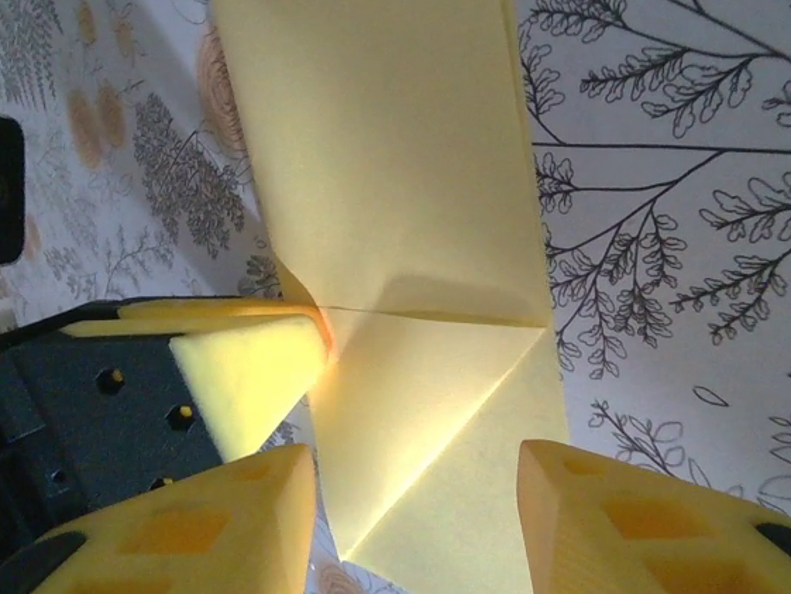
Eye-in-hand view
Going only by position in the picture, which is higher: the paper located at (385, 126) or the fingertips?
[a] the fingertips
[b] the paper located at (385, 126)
b
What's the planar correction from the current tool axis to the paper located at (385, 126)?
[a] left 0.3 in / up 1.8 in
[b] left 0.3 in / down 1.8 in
a
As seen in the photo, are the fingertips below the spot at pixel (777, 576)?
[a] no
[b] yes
a
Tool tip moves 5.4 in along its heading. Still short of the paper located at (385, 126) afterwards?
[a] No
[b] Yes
a
